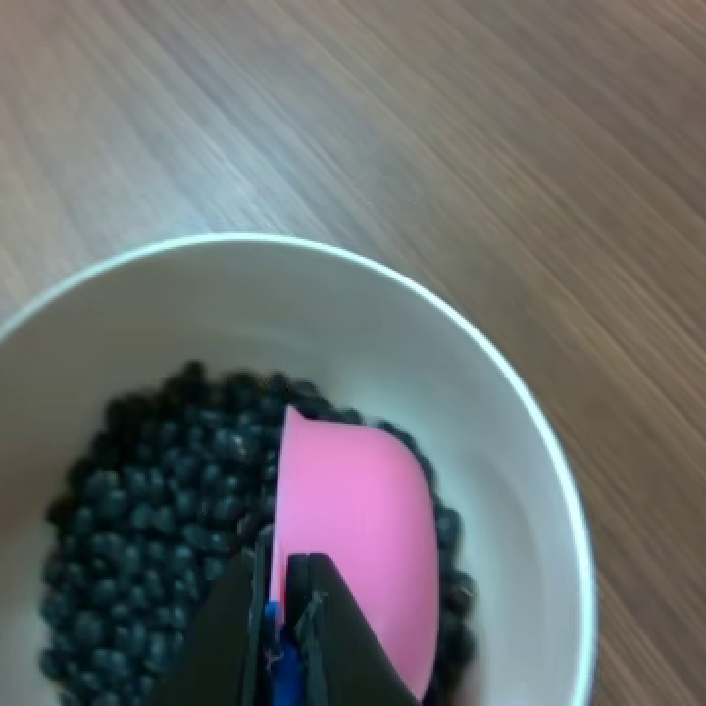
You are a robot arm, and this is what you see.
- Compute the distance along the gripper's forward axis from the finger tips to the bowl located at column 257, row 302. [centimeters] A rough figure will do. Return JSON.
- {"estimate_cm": 11}
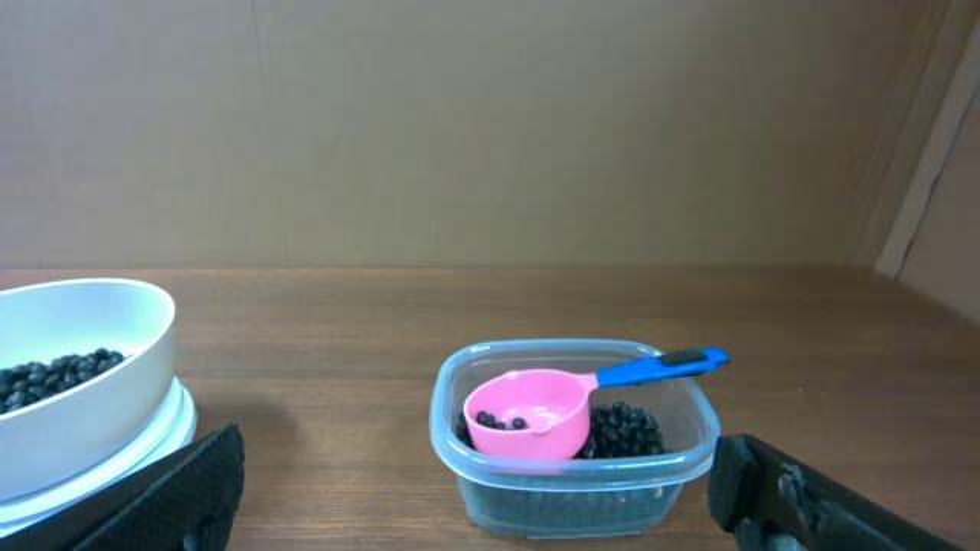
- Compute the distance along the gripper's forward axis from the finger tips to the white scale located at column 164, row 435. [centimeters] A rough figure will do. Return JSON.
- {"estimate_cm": 17}
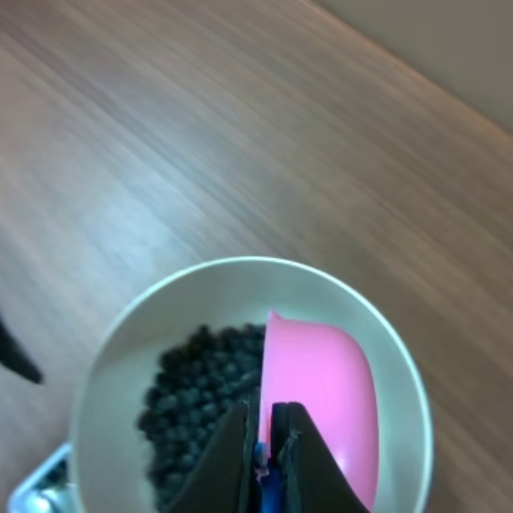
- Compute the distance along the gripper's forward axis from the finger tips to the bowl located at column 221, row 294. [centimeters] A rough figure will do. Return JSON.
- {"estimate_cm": 16}
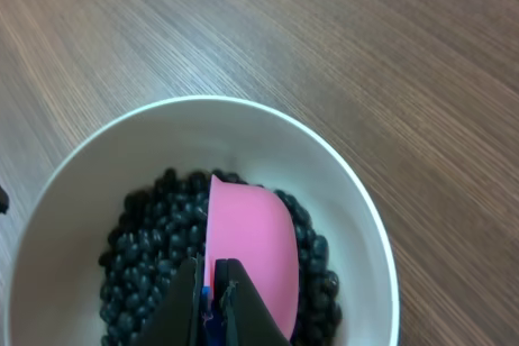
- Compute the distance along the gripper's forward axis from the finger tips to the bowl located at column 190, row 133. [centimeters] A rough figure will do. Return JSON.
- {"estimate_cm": 12}
